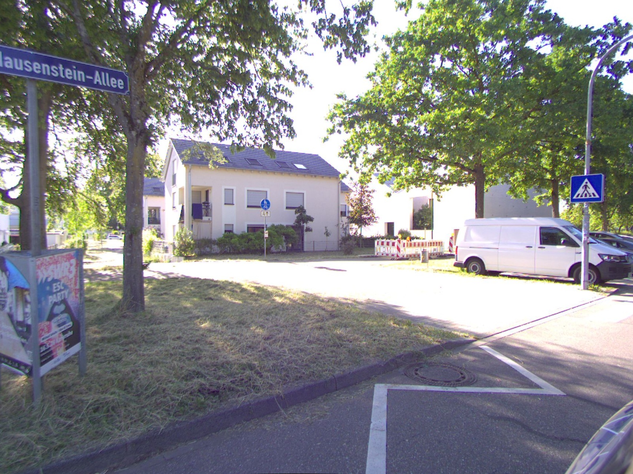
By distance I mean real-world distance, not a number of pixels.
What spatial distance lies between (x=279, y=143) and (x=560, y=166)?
78.3ft

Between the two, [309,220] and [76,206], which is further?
[309,220]

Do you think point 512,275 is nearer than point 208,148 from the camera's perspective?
Yes

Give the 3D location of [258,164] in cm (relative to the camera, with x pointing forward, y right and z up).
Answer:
(3389, -508, 611)

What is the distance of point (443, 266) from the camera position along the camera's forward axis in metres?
16.7

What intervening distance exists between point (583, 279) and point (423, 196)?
4646 centimetres

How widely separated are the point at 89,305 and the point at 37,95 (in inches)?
185

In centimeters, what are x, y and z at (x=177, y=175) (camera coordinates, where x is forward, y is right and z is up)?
(3297, -1186, 506)

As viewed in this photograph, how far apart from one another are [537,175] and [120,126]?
2687cm

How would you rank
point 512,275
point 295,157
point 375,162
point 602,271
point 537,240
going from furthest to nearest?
point 295,157 > point 375,162 > point 512,275 > point 537,240 > point 602,271

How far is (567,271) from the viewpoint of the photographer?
41.4 feet

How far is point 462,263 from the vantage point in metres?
15.1

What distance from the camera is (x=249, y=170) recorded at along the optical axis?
33056 mm

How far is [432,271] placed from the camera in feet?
48.2

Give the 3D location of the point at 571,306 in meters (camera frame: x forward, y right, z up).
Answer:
(8.53, 5.34, -1.41)

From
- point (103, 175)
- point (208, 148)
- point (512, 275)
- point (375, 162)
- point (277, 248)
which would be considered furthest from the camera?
point (277, 248)

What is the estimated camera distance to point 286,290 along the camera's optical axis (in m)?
9.35

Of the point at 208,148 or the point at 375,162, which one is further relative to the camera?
the point at 375,162

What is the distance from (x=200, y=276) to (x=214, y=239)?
1776 cm

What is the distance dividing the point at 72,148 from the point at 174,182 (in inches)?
648

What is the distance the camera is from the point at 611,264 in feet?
38.1

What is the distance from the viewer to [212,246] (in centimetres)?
2897

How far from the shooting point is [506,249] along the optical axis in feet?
45.7
